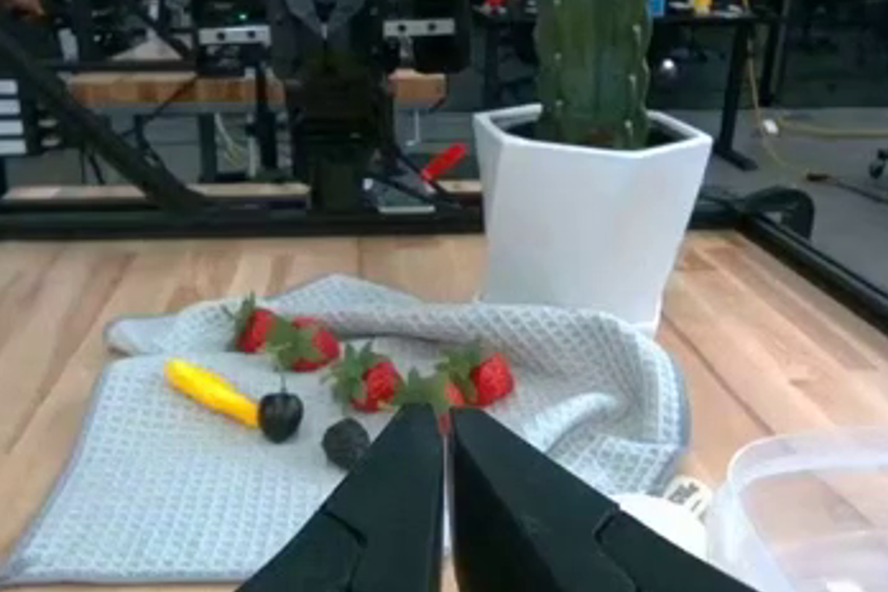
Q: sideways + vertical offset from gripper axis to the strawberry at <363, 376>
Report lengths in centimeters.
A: 2.1 cm to the left, 14.4 cm down
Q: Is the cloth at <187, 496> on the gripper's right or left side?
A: Left
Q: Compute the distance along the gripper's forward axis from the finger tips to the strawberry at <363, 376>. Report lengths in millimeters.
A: 315 mm
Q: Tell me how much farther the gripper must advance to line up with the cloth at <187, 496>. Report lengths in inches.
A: 9.2 in
